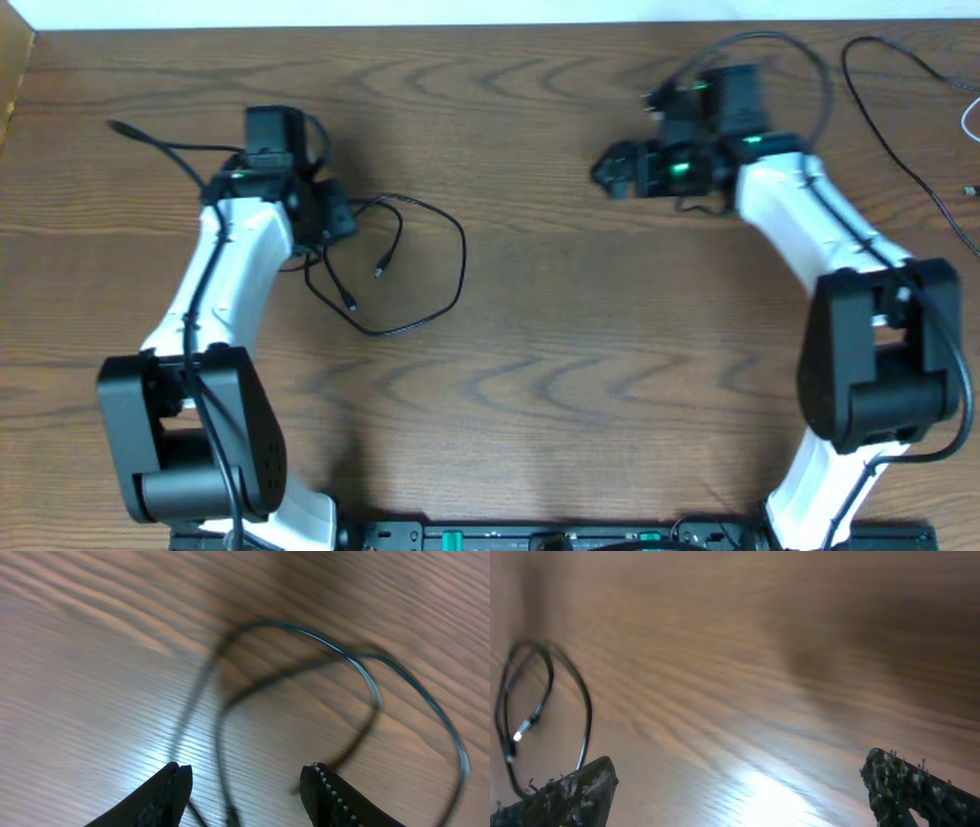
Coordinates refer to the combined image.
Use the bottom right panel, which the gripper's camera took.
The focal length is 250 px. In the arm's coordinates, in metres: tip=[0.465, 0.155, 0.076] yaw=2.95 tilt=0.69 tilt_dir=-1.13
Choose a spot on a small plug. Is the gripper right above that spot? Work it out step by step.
Small plug: at (525, 731)
Going straight down, the gripper lands at: (787, 751)
Gap right in the image ≈ -0.352 m
Gap up in the image ≈ 0.002 m
Image right, in the arm's axes = (cos(yaw), sin(yaw)) = (cos(2.95), sin(2.95)) = (-0.982, 0.190)
Image up, in the arm's axes = (-sin(yaw), cos(yaw)) = (-0.190, -0.982)
Move = gap right · image right + gap up · image up = -0.352 · (-0.982, 0.190) + 0.002 · (-0.190, -0.982) = (0.345, -0.069) m
Target = tip + move = (0.465, 0.155) + (0.345, -0.069) = (0.810, 0.086) m
Length of the move = √(0.345² + (-0.069)²) = 0.352 m
Lined up (within 0.02 m)? 0.352 ≥ 0.02, so no
